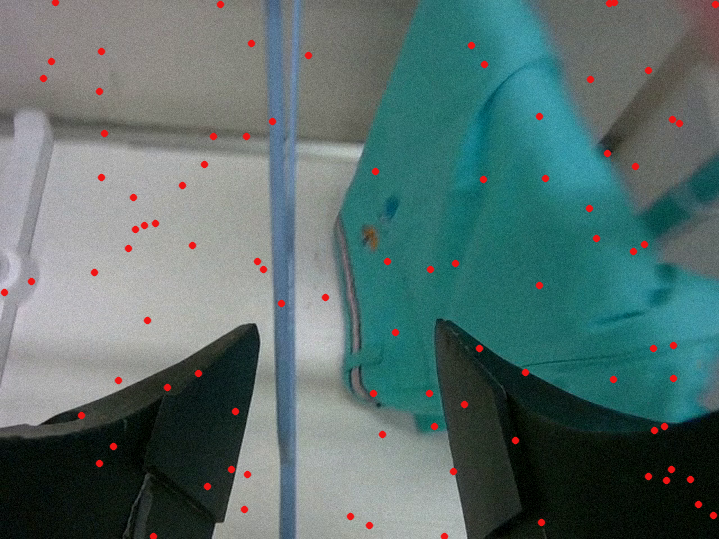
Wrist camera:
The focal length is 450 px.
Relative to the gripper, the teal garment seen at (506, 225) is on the right.
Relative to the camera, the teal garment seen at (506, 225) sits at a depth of 21.8 centimetres.
